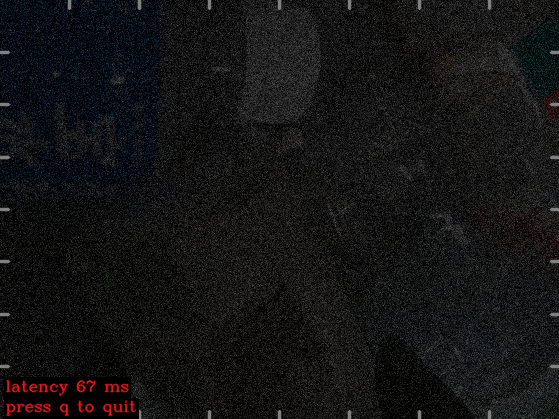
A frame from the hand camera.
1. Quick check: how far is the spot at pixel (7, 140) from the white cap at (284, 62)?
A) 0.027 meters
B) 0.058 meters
B
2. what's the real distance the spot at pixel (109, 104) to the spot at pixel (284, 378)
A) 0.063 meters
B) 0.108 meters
A
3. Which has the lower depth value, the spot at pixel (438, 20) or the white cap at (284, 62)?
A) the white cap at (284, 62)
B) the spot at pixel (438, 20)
A
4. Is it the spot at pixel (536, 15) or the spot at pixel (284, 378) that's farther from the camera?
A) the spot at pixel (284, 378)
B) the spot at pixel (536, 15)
B
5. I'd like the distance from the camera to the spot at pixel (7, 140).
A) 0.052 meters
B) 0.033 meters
A
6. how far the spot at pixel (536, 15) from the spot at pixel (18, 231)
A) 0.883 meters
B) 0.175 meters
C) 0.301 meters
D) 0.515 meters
B
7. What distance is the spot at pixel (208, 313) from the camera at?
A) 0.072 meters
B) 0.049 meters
A
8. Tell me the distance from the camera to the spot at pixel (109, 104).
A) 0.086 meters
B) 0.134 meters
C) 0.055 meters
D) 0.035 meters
C
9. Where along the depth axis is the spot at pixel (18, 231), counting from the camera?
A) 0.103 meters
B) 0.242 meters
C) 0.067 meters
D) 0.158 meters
A
